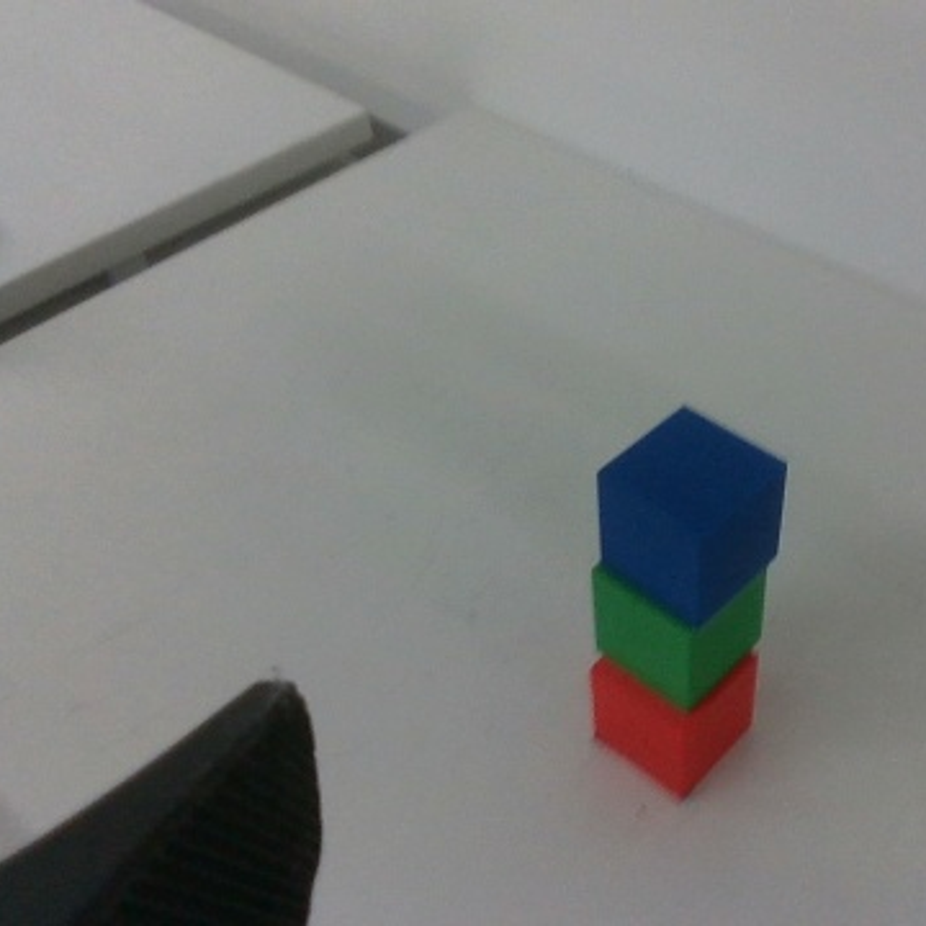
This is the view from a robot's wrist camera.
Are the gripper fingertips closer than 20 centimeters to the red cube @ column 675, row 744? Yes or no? no
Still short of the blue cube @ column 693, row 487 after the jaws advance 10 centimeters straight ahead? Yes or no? yes
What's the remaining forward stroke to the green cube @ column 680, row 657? about 28.6 centimeters
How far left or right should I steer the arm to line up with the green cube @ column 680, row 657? 1.9 centimeters right
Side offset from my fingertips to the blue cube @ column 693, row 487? 2.1 centimeters right
